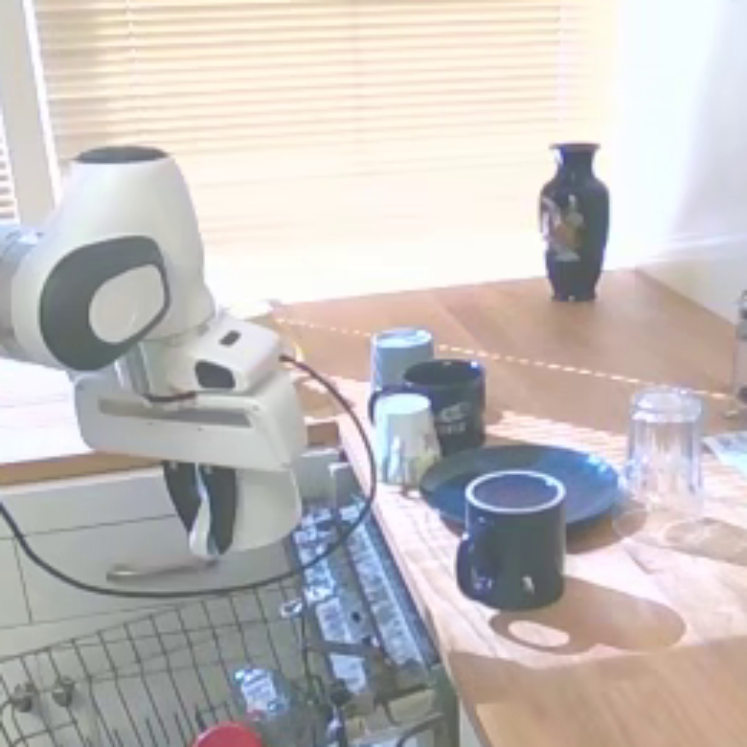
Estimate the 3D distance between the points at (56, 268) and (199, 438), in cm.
20.9
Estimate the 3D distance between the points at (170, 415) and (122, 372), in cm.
5.8
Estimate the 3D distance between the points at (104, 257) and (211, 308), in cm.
12.4
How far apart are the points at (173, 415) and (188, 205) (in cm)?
17.0
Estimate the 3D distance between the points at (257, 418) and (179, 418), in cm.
7.7
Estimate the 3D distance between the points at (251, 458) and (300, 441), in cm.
4.0
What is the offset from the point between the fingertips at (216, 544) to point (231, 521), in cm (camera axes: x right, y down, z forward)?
1.4, -2.1, -1.4
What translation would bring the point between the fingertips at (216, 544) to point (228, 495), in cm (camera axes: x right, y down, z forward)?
1.4, -4.3, -3.4
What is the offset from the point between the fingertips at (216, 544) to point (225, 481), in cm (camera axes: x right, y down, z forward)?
1.4, -5.5, -4.6
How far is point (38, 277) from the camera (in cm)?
72.0
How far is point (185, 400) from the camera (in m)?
0.867
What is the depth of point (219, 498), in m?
0.926
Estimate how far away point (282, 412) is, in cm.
85.5
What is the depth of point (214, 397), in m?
0.847
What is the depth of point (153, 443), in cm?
91.2
